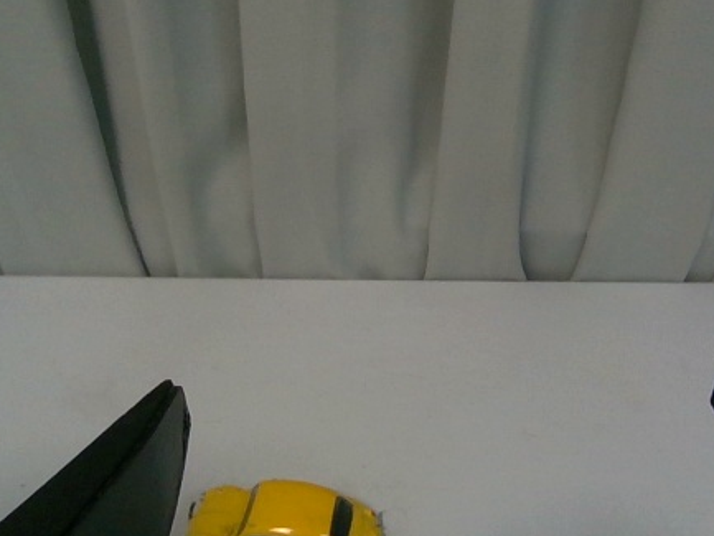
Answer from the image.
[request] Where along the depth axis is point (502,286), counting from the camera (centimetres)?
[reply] 57.7 centimetres
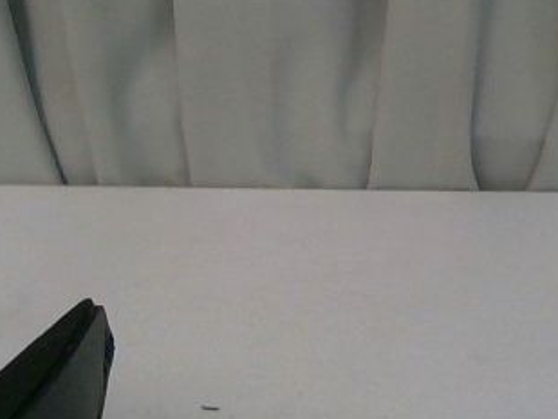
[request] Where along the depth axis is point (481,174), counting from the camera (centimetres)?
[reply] 56.8 centimetres
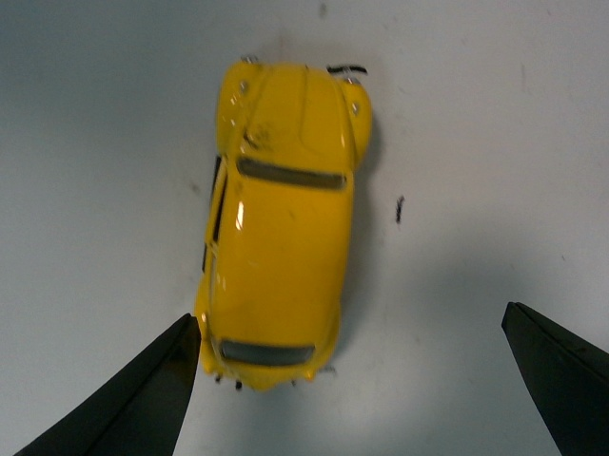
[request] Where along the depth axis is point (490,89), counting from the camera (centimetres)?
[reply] 15.3 centimetres
